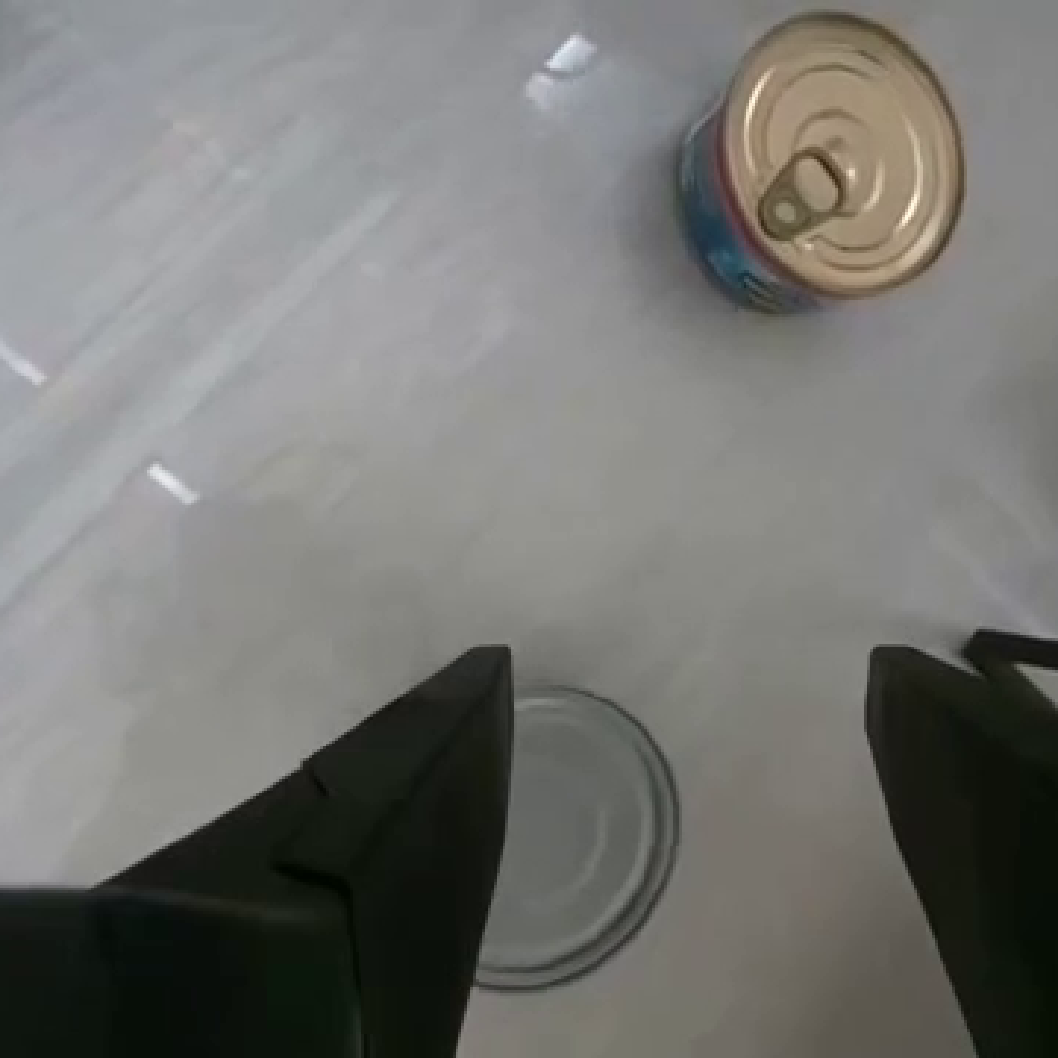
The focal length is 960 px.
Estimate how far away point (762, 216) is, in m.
0.281
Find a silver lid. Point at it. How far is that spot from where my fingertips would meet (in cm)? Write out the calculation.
Where the fingertips would meet: pixel (692, 705), depth ≈ 11.0 cm
Silver lid: pixel (574, 865), depth ≈ 26.9 cm
Ahead = object depth - fingertip depth = 26.9 - 11.0 = 15.9 cm
Right of the fingertips ≈ -1.9 cm
Down from the fingertips ≈ 7.3 cm
Total distance = √(ahead² + right² + down²) = √(15.9² + (-1.9)² + 7.3²) = 17.6 cm
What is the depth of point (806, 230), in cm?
28.5
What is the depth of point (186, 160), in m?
0.266
